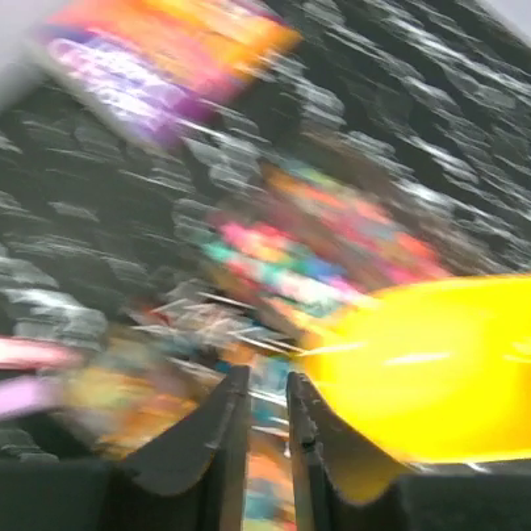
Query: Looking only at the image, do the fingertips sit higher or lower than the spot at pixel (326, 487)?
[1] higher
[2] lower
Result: [1]
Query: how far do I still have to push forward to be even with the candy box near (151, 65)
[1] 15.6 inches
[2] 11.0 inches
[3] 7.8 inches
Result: [1]
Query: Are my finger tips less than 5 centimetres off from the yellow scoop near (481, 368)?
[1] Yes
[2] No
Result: [2]
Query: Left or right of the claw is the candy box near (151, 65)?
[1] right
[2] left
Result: [2]
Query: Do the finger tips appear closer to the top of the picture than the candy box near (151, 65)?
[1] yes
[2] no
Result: [2]
